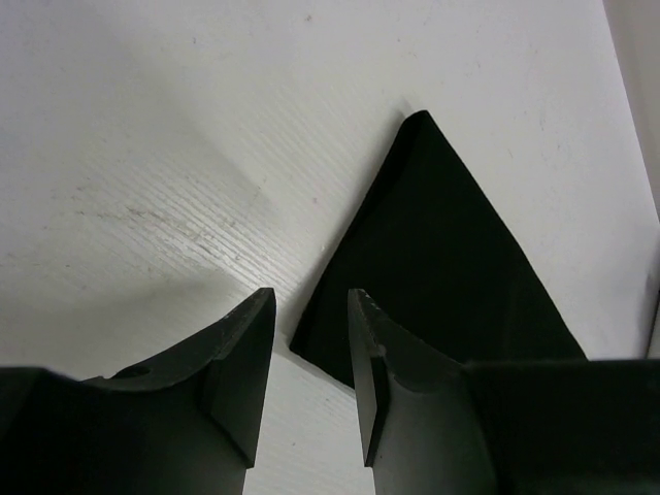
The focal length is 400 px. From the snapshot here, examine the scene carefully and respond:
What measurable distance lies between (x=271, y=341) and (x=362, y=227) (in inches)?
3.79

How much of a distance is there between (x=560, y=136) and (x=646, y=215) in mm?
340

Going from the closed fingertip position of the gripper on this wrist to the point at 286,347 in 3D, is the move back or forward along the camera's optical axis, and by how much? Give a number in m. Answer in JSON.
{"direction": "forward", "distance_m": 0.045}

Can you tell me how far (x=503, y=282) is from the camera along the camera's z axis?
1.047 feet

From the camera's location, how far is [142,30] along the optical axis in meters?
0.146

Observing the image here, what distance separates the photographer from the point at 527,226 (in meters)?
0.347

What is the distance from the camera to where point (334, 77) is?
8.01 inches

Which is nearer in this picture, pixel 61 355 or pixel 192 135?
pixel 61 355

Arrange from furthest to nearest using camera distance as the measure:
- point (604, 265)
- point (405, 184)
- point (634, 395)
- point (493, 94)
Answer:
point (604, 265) → point (493, 94) → point (405, 184) → point (634, 395)

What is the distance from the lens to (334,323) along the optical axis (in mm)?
211

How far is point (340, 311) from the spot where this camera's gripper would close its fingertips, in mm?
67

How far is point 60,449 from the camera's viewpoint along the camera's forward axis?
38 mm

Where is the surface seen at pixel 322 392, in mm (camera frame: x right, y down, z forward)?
(0, 73, 211)

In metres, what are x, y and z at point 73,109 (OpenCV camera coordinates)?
(-0.084, -0.048, 0.134)

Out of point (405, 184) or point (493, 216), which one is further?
point (493, 216)

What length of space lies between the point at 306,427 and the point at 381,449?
145mm

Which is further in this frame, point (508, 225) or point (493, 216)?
point (508, 225)

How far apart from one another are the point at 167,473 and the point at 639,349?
2.522 feet

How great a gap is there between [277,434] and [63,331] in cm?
10.8

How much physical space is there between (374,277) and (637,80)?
538 millimetres

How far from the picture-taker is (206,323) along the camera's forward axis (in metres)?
0.168

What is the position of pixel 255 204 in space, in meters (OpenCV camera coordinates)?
(-0.030, -0.022, 0.179)

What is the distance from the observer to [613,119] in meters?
0.477

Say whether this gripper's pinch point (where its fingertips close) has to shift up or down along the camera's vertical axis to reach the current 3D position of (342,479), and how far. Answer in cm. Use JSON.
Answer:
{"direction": "down", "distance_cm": 11.1}

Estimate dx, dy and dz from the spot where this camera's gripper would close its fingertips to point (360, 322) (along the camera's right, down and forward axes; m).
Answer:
(0.015, 0.002, -0.040)

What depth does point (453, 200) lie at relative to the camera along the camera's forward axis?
0.270 metres

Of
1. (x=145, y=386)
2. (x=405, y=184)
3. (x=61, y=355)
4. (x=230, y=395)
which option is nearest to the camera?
(x=145, y=386)
